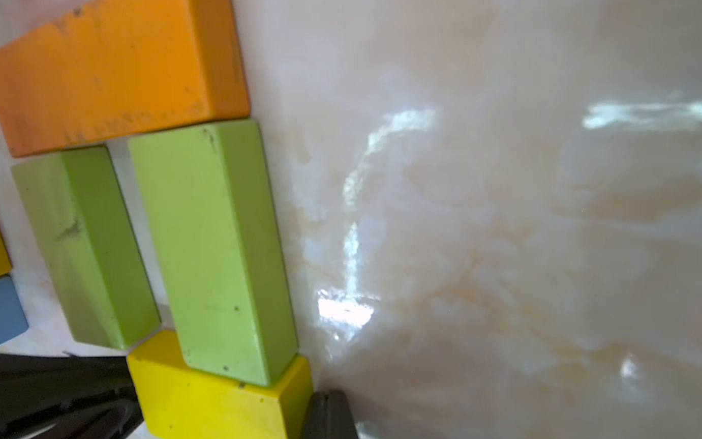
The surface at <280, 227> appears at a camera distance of 88 millimeters.
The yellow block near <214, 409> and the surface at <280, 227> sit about 52 millimeters from each other.
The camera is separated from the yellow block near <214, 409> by 92 millimeters.
